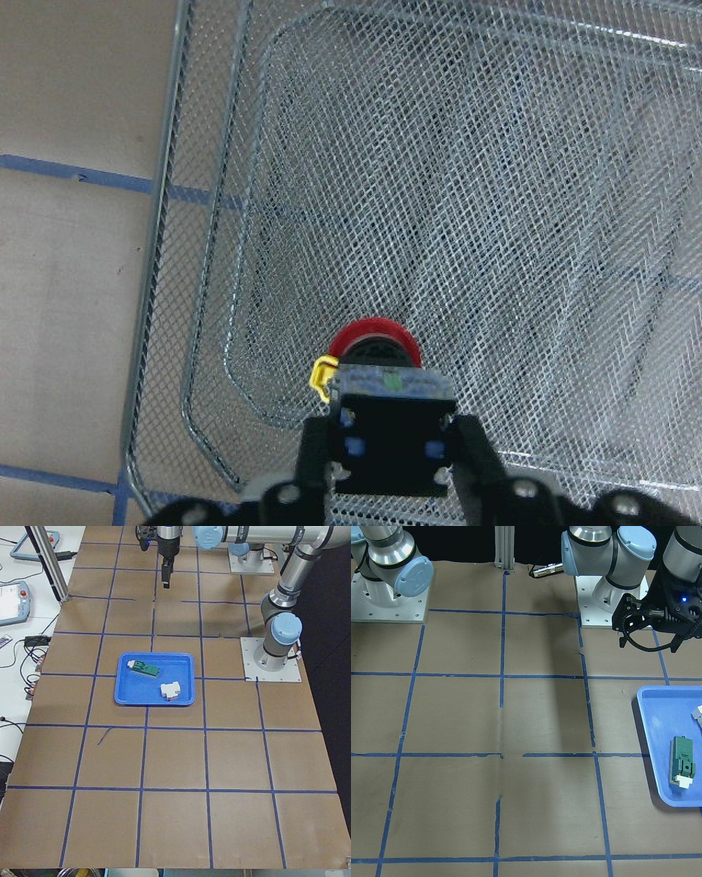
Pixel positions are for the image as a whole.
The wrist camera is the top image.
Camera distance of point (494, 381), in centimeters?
38cm
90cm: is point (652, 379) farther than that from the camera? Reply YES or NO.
NO
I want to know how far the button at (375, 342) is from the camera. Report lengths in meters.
0.19m
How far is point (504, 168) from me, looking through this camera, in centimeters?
36cm
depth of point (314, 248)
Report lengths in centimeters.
37cm
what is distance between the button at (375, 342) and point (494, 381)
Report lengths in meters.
0.21m
